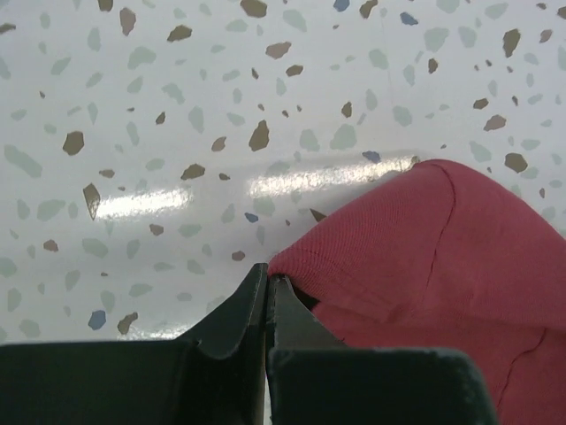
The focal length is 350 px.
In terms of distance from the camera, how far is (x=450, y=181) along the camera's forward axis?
0.796 ft

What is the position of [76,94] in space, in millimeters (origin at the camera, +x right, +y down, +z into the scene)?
(-160, -91, 257)

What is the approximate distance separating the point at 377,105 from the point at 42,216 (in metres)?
0.273

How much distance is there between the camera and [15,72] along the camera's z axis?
0.253m

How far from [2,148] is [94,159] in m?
0.066

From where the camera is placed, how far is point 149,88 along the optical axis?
26.2 centimetres

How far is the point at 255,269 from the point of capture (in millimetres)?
134

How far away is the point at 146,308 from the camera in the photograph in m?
0.263

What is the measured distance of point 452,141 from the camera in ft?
0.937

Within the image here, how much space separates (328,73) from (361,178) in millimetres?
88

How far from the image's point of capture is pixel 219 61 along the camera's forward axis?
267 millimetres

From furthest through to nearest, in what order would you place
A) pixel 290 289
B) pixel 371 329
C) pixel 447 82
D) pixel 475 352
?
pixel 447 82 → pixel 475 352 → pixel 371 329 → pixel 290 289

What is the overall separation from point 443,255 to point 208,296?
17.7cm

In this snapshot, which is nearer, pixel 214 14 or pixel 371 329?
pixel 371 329

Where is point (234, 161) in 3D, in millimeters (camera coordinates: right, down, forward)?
(-42, -42, 269)

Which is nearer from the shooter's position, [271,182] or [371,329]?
[371,329]

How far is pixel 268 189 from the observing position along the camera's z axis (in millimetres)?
271
